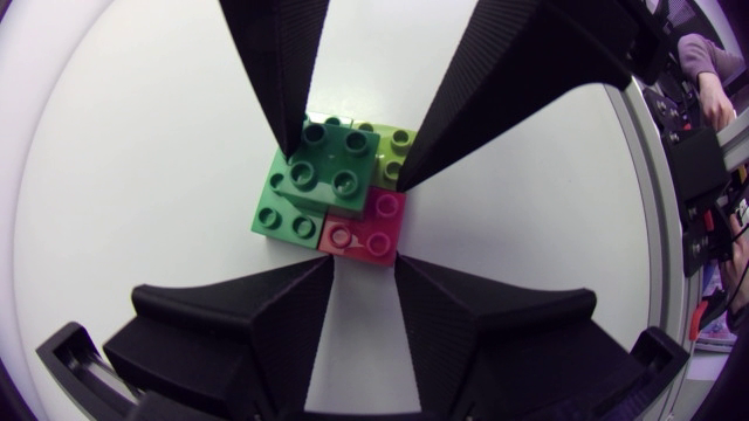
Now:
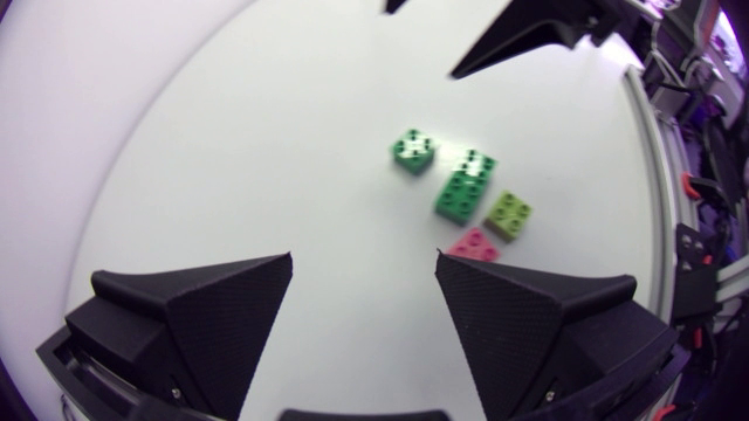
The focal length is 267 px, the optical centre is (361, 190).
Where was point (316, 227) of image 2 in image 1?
[151, 218]
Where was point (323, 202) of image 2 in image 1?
[154, 182]
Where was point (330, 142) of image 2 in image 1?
[158, 106]
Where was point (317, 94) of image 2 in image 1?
[149, 62]
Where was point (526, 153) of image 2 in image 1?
[411, 36]
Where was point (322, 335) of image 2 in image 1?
hidden
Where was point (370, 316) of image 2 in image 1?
hidden
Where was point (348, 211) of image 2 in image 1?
[179, 182]
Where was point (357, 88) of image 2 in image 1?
[188, 37]
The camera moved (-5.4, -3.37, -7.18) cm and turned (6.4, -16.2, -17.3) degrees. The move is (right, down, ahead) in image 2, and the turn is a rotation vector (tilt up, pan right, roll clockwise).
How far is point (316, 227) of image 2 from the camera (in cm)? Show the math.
Same point in image 1: (151, 218)
Lens distortion: too large to triangulate
Estimated depth ≈ 23.3 cm
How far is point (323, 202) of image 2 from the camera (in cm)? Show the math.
Same point in image 1: (154, 182)
Lens distortion: too large to triangulate
Estimated depth ≈ 24.2 cm
